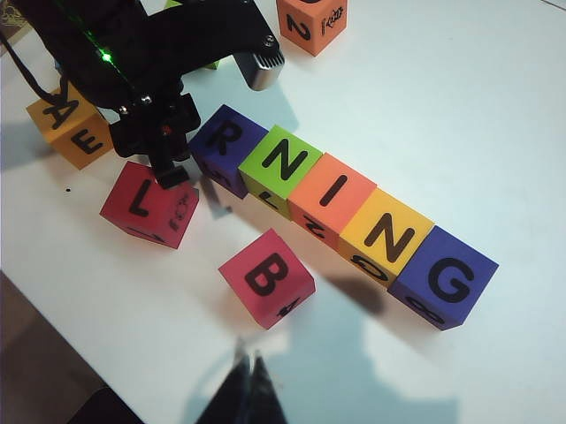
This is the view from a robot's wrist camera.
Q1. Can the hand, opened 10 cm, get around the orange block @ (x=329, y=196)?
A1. yes

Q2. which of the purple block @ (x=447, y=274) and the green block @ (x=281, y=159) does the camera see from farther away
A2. green block

